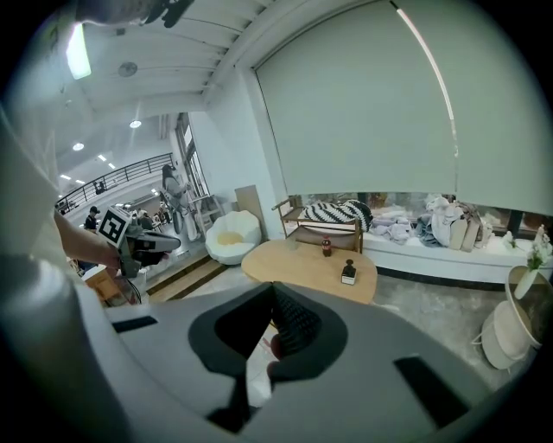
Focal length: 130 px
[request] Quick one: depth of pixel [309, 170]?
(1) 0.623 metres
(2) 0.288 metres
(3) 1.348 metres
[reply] 3
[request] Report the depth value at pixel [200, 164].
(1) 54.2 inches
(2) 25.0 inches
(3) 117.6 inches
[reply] 3
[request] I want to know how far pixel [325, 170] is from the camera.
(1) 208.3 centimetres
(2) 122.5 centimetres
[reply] 2
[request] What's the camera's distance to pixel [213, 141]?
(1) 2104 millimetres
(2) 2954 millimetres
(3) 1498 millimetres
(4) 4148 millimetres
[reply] 1
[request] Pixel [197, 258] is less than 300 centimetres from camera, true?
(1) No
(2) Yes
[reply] 2
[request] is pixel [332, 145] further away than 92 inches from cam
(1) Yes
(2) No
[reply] 2
